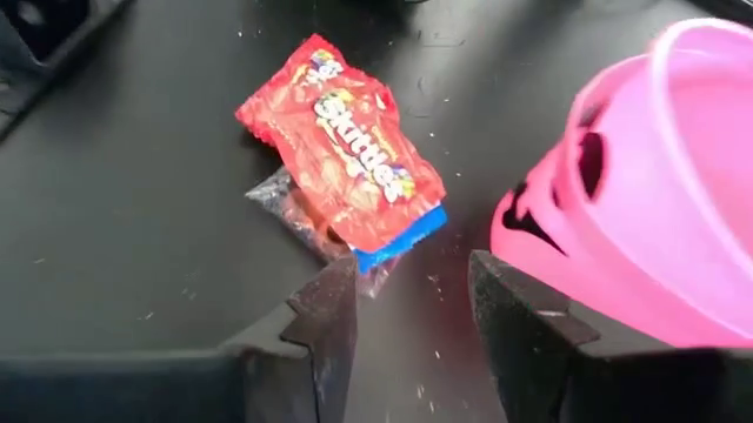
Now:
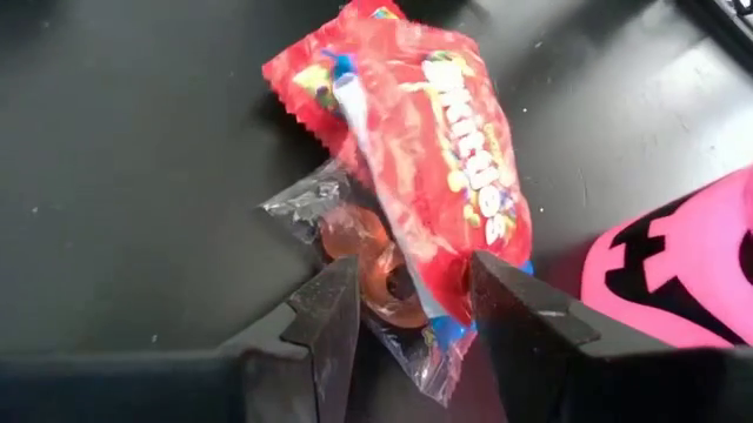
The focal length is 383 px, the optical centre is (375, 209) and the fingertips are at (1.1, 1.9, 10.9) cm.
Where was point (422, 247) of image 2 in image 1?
[339, 214]
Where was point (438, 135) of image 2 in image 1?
[333, 146]
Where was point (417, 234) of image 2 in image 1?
[333, 207]
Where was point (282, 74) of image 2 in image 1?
[249, 115]
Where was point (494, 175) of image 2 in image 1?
[384, 157]
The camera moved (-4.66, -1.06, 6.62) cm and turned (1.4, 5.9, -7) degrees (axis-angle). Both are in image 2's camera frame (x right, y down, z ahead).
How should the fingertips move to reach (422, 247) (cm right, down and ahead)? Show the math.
In image 1: (339, 214)
Lens distortion: small
Corrected for the turn = (339, 214) rotated by (-1.4, -5.9, 7) degrees = (298, 217)
Shift in x = 298 - 422 = -124 px
Pixels from centre = 298 - 375 = -77 px
Depth = (focal length · move right - pixels from centre · move ahead) / shift = (383 · (-4.66) - (-77) · 6.62) / (-124) = (-1784.78 - (-509.74)) / (-124) = -1275.04 / (-124) = 10.3 cm
Right of the camera = (x - centre x) · depth / focal length = (422 - 375) · 10.3 / 383 = 1.3 cm
Down from the camera = (y - centre y) · depth / focal length = (247 - 209) · 10.3 / 383 = 1.0 cm
Offset = (right, down, depth) - fingertips = (1.3, 1.0, 10.3) - (1.1, 1.9, 10.9) = (0.2, -0.9, -0.6) cm
Between the fingers? maybe
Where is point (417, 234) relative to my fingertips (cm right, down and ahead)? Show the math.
In image 1: (333, 207)
Lens distortion: small
Corrected for the turn = (333, 207) rotated by (-1.4, -5.9, 7) degrees = (293, 209)
Shift in x = 293 - 417 = -124 px
Pixels from centre = 293 - 375 = -82 px
Depth = (focal length · move right - pixels from centre · move ahead) / shift = (383 · (-4.66) - (-82) · 6.62) / (-124) = (-1784.78 - (-542.84)) / (-124) = -1241.94 / (-124) = 10.0 cm
Right of the camera = (x - centre x) · depth / focal length = (417 - 375) · 10.0 / 383 = 1.1 cm
Down from the camera = (y - centre y) · depth / focal length = (234 - 209) · 10.0 / 383 = 0.7 cm
Offset = (right, down, depth) - fingertips = (1.1, 0.7, 10.0) - (1.1, 1.9, 10.9) = (0.0, -1.2, -0.9) cm
Between the fingers? maybe
